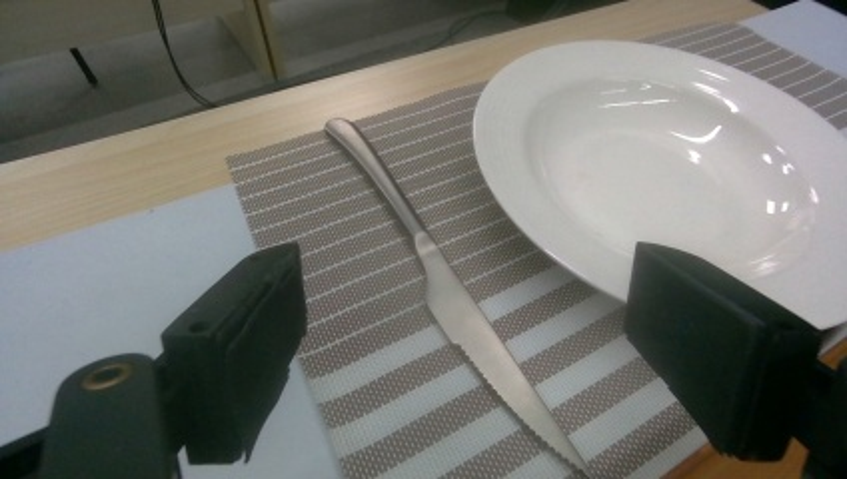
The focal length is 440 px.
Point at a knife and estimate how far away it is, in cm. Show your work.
Position in the image: (450, 300)
Edge pixels: (433, 314), (466, 292)
Size in pixels = sqrt((466 - 433)^2 + (314 - 292)^2) = 40 px
Real size: about 2.0 cm
Depth = focal length * real size / size in pixels = 440 * 2.0 / 40 = 22.0 cm
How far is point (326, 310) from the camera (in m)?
0.202
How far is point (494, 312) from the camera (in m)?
0.206
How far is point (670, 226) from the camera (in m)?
0.235
